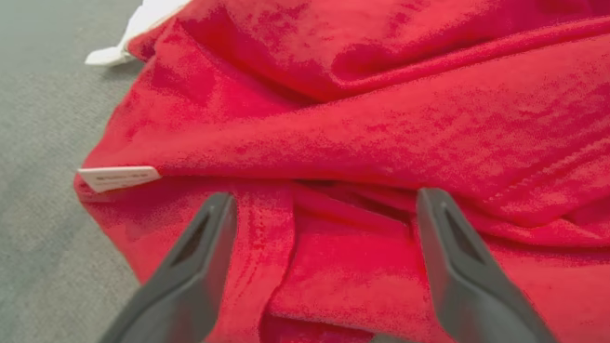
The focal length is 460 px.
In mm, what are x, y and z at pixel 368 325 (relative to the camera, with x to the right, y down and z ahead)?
(19, 47, 140)

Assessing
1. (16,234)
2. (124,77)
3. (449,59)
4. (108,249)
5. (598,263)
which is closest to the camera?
(598,263)

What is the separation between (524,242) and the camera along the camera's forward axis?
0.480 feet

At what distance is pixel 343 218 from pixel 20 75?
0.307 metres

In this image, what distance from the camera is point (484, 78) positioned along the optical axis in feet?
0.475

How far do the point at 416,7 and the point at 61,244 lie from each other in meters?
0.194

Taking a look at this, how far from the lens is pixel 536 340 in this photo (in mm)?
69

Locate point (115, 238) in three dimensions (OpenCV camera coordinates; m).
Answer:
(-0.083, 0.029, 0.201)

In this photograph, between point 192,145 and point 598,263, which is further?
point 192,145

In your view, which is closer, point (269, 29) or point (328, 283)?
point (328, 283)

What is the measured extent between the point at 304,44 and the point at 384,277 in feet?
0.290

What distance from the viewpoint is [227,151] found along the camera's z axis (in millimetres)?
167

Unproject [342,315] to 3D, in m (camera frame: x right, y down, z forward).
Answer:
(0.012, 0.045, 0.144)

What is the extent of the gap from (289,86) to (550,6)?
102mm

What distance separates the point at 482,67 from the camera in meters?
0.147

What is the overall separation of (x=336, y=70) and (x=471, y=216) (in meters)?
0.068

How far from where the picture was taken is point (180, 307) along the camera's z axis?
79 mm

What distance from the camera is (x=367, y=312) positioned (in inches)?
5.56

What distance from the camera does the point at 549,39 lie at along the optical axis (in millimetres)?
148

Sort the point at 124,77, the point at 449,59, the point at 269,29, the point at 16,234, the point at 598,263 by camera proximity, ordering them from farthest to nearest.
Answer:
the point at 124,77
the point at 16,234
the point at 269,29
the point at 449,59
the point at 598,263

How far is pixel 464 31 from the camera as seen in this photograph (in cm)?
15.6

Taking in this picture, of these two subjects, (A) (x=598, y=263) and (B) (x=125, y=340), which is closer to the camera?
(B) (x=125, y=340)
